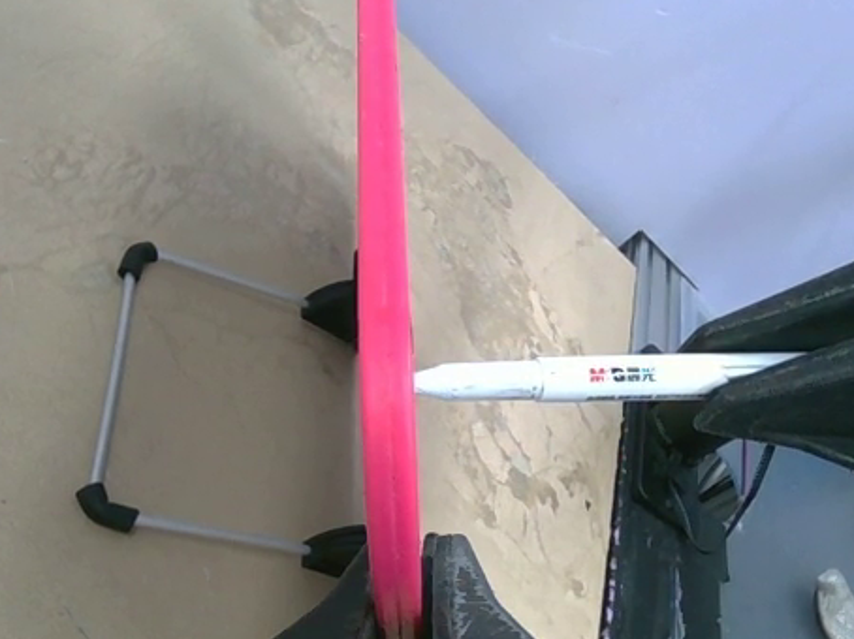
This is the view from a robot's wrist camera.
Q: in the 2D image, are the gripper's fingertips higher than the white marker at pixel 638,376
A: no
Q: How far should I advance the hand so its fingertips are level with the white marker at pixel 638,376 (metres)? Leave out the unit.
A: 0.044
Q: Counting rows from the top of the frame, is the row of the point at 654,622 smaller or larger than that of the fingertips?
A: larger
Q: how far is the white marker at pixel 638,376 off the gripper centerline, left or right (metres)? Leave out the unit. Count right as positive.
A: +0.045
